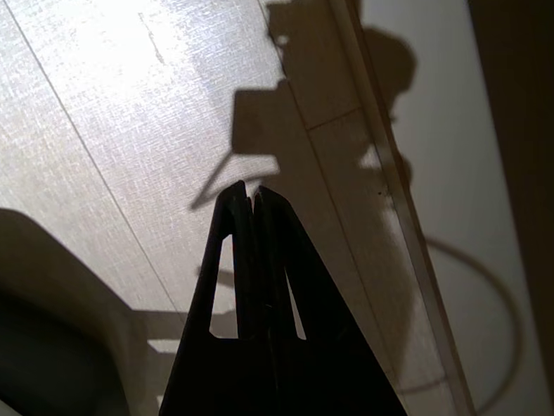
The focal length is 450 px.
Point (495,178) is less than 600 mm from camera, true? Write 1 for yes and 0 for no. 1
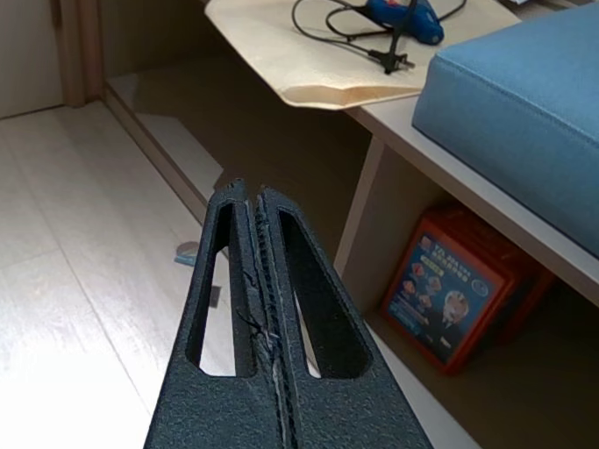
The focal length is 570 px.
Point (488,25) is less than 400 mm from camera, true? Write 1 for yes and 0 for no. 0
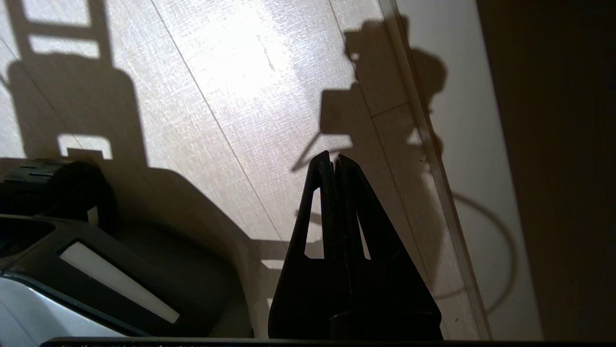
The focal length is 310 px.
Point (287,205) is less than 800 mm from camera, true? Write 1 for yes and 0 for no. 1
